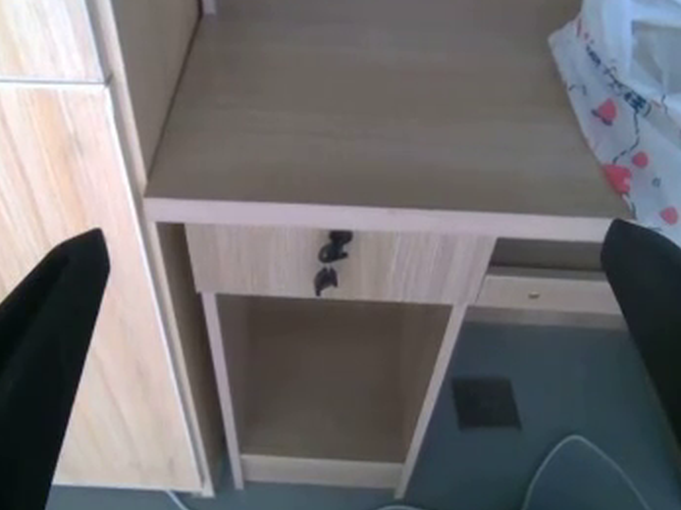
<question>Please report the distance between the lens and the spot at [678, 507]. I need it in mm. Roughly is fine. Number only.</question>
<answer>1074</answer>
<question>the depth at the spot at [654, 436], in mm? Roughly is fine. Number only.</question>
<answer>1151</answer>
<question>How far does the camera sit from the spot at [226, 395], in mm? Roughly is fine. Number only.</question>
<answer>827</answer>
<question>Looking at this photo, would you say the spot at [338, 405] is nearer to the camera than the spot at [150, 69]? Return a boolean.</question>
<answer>false</answer>
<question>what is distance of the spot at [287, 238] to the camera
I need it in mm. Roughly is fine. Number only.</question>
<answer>592</answer>
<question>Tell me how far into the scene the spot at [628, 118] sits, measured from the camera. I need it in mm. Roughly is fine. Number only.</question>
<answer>579</answer>
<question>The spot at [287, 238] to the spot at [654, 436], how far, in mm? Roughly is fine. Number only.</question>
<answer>879</answer>
